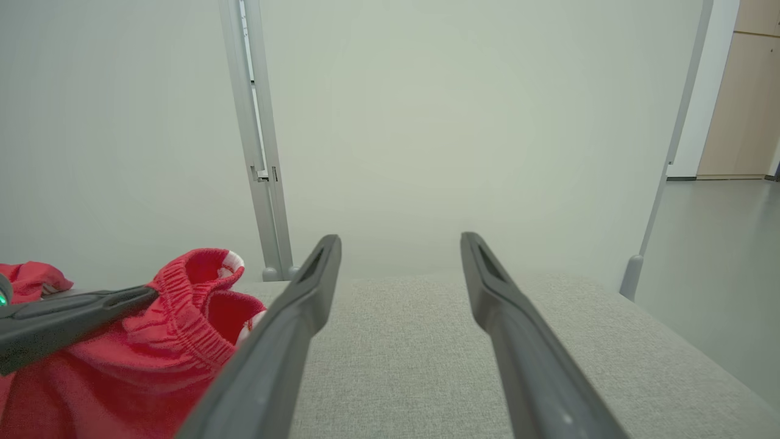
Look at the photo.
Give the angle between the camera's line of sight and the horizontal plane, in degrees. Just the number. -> 18
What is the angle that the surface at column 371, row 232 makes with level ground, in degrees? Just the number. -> 89
